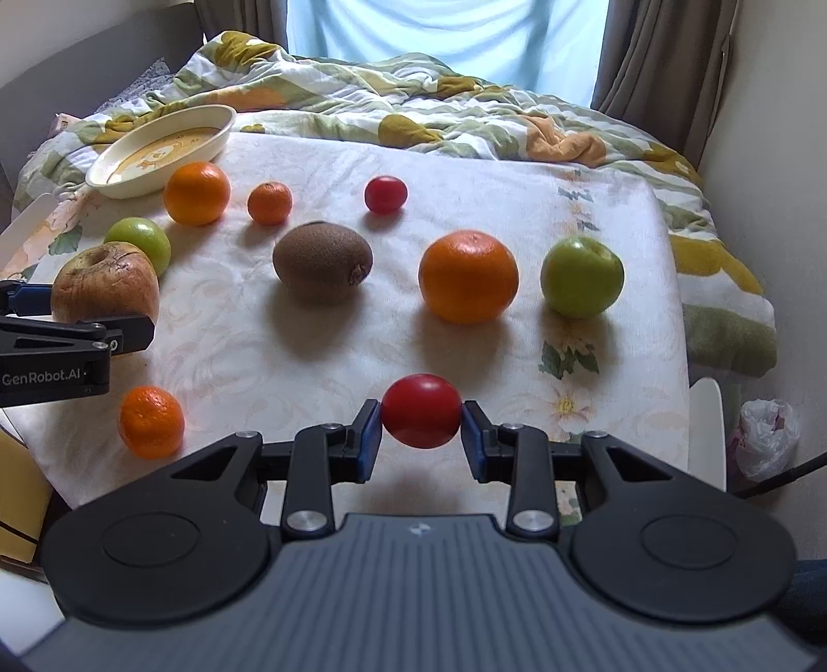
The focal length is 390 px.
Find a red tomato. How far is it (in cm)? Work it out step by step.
Pixel: (422, 411)
Edges: (380, 411), (462, 411)
Size in the image = 462 - 380 = 82 px
True size ~ 2.8 cm
Distance = focal length * true size / size in the image = 390 * 2.8 / 82 = 13.3 cm
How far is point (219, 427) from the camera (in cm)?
17.2
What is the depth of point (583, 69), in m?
1.136
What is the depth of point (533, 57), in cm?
116.8
